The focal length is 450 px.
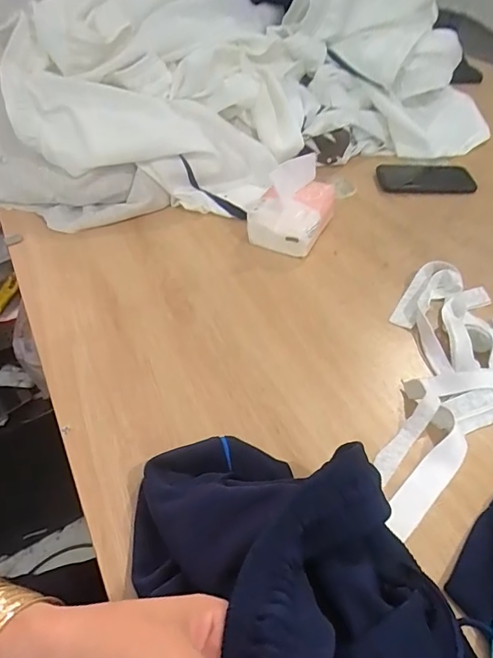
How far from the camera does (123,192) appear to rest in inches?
26.55

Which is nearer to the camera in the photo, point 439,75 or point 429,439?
point 429,439

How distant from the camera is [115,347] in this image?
1.662 ft

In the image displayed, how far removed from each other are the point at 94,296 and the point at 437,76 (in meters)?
0.713

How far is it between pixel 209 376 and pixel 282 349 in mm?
84

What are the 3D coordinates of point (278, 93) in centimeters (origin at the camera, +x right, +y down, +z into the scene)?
(5.1, -37.7, 72.6)

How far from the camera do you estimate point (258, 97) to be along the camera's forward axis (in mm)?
665

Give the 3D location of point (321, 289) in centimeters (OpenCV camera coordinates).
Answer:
(9.4, -5.0, 56.4)

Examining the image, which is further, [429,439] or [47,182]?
[47,182]

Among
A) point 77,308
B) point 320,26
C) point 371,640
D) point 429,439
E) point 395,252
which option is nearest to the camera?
point 371,640

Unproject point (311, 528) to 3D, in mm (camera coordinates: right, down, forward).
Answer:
(39, 121, 271)

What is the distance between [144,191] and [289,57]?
352 mm

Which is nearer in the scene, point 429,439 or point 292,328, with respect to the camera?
point 429,439

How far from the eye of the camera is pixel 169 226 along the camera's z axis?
2.190 ft

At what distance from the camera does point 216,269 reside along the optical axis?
598 mm

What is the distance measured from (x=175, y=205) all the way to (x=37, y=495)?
50.8 cm

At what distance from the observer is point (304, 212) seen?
594mm

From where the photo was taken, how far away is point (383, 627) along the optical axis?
23.2cm

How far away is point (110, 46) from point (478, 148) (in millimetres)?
640

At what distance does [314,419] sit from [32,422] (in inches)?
24.30

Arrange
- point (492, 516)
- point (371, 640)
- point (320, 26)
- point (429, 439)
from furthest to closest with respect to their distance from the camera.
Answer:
point (320, 26) → point (429, 439) → point (492, 516) → point (371, 640)

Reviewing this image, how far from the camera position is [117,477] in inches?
15.52

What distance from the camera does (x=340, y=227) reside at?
658 mm
